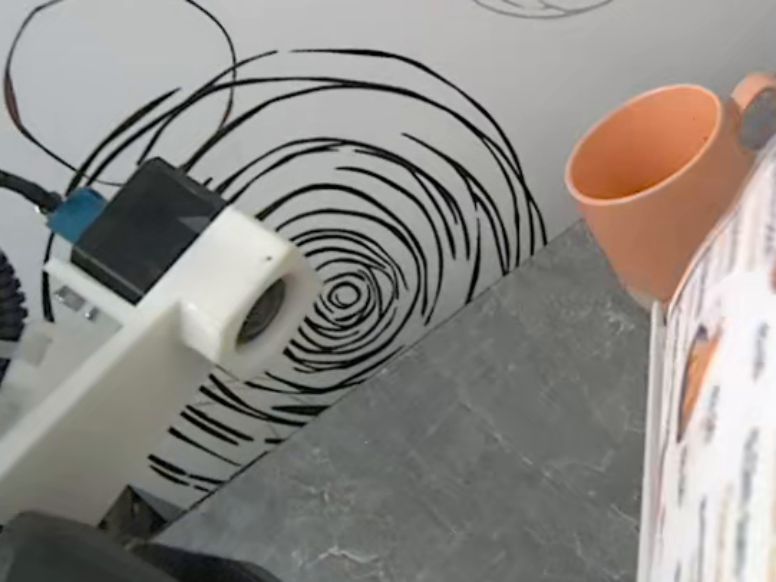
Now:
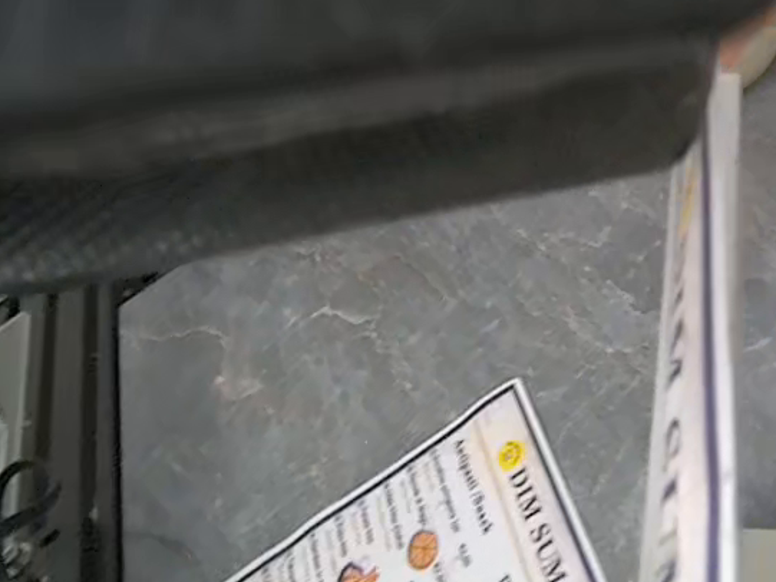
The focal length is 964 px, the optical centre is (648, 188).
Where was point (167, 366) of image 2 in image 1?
out of view
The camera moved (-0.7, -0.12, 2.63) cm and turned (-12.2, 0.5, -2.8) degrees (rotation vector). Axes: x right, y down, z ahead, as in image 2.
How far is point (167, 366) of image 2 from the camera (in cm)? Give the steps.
Same point in image 1: out of view, so can't triangulate
Depth: about 53.4 cm
